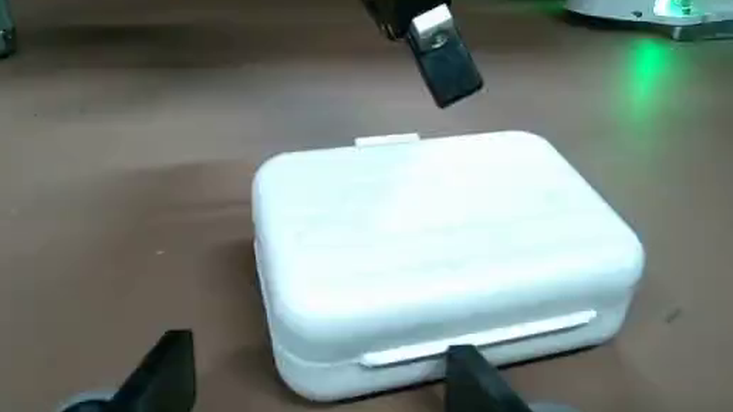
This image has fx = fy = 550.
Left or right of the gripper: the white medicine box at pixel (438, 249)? right
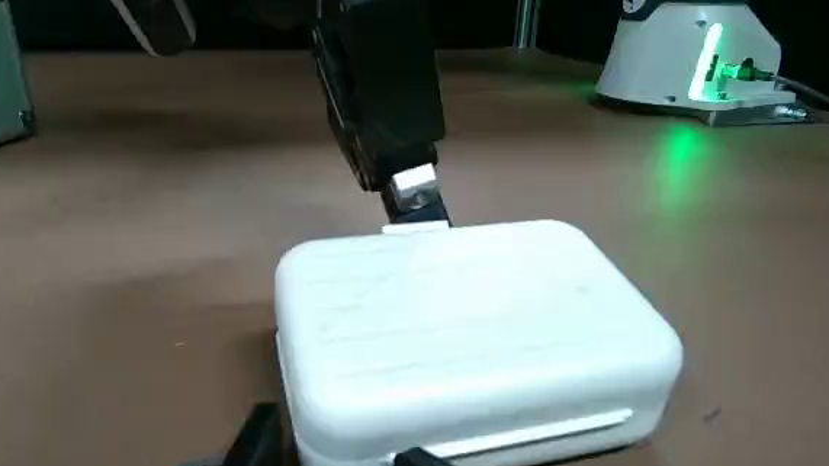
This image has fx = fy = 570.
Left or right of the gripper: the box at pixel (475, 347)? right
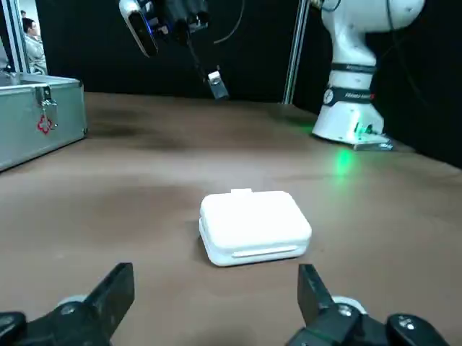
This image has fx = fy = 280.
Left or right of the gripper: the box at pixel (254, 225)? right
